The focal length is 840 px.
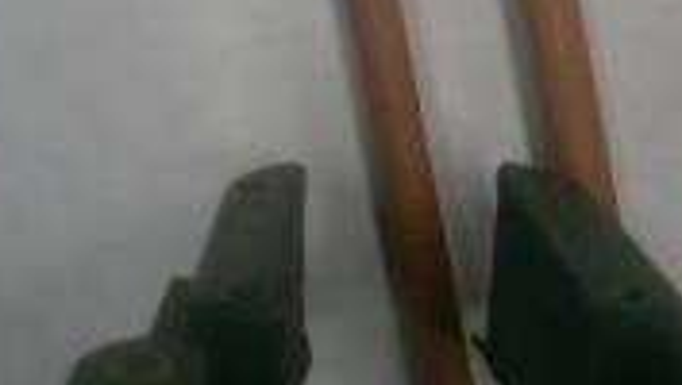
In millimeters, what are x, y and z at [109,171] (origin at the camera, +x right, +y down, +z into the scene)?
(-31, -3, 113)

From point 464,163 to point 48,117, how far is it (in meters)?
0.06

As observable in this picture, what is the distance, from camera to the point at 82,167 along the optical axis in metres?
0.11

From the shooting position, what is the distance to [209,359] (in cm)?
6.8

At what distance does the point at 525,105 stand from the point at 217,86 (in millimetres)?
42

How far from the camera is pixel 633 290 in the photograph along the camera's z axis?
0.236 ft

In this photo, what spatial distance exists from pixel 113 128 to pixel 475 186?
5.0cm

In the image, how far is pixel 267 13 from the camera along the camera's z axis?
0.364ft

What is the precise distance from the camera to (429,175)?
11.4 cm

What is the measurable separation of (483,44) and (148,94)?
0.05 metres

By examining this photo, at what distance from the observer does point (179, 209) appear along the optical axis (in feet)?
0.37

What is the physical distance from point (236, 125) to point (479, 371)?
0.05 metres

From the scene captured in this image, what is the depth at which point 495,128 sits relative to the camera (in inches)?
4.52

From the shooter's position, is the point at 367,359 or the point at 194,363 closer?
the point at 194,363

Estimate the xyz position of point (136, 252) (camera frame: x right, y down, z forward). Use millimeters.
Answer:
(-28, 8, 114)

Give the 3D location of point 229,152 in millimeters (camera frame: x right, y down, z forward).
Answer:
(-15, -5, 113)

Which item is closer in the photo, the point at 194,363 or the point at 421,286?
the point at 194,363

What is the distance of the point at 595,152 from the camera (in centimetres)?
11.5

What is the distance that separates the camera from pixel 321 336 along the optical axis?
117mm
